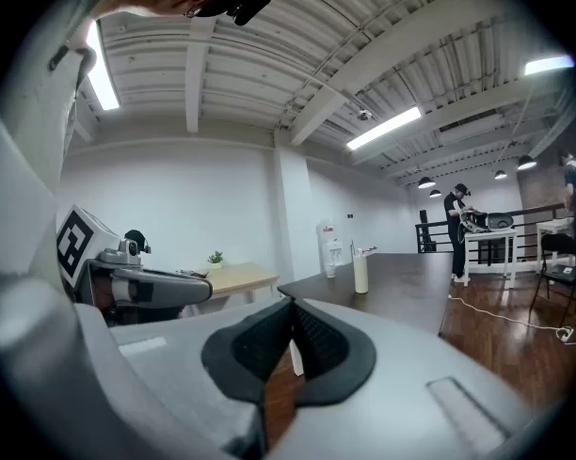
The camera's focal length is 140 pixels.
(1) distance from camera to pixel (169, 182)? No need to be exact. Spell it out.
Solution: One hundred fifty-six centimetres
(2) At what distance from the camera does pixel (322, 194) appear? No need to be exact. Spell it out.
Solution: Two hundred eighty centimetres
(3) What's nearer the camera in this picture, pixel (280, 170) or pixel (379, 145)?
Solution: Pixel (280, 170)
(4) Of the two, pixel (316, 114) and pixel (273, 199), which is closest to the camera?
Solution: Pixel (316, 114)
